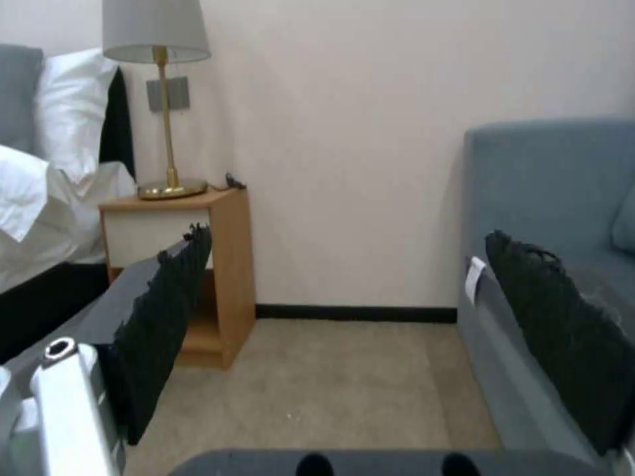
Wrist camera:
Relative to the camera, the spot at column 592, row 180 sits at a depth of 0.956 metres.
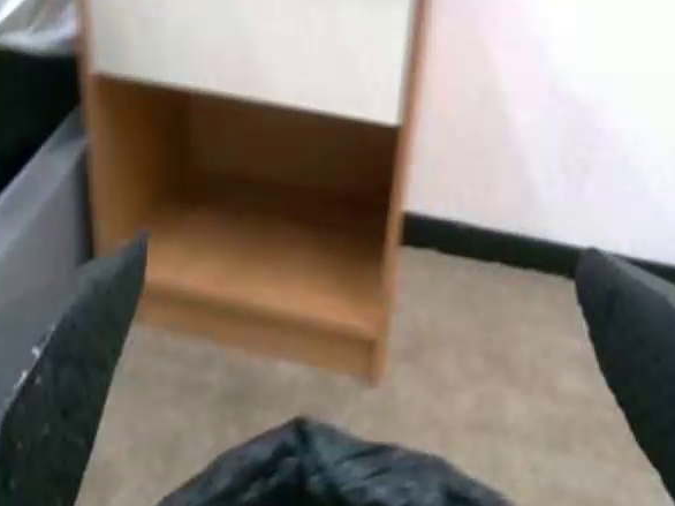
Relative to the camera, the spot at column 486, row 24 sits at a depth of 0.891 metres.
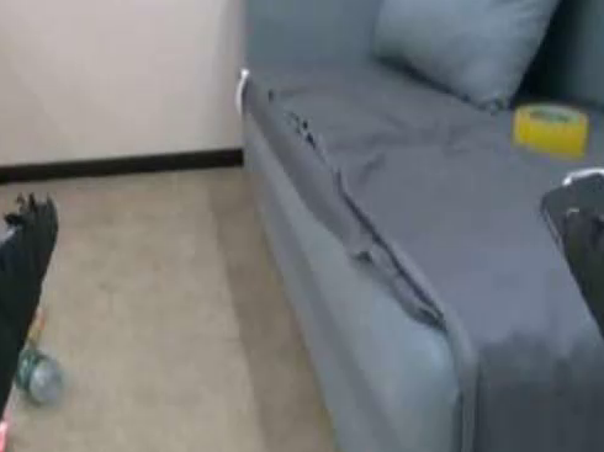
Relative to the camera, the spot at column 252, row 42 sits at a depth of 1.793 metres.
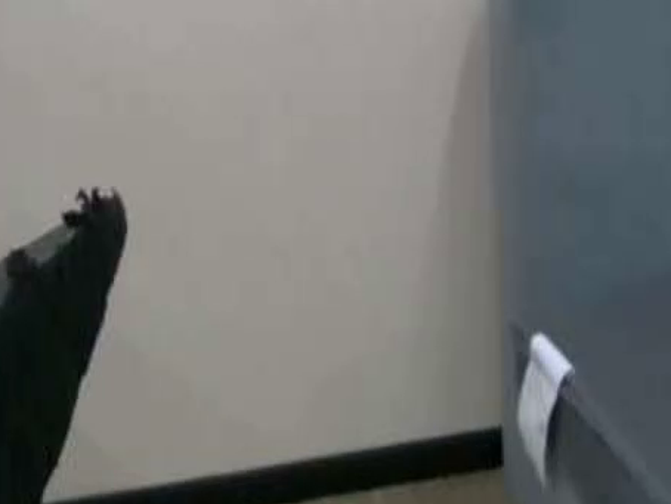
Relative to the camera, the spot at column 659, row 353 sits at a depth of 0.643 metres.
